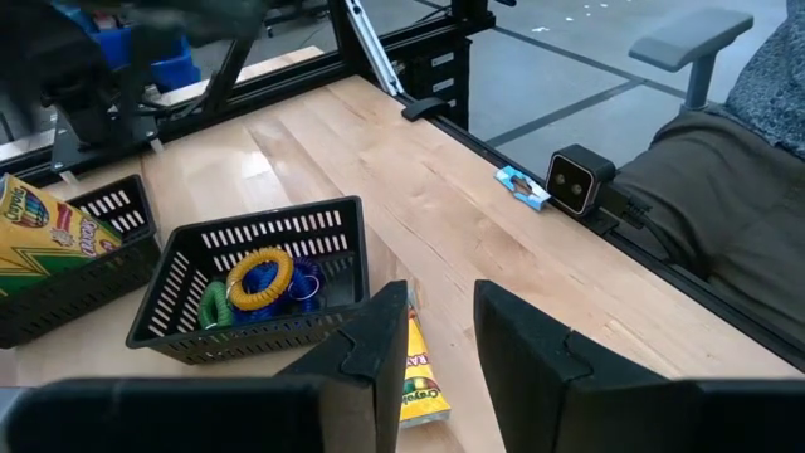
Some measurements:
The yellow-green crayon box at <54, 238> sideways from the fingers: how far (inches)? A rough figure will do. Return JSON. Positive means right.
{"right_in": -12}
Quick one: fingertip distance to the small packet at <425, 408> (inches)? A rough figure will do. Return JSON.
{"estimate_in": 6}
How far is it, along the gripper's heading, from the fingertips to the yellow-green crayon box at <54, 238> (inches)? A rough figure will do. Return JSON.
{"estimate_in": 8}
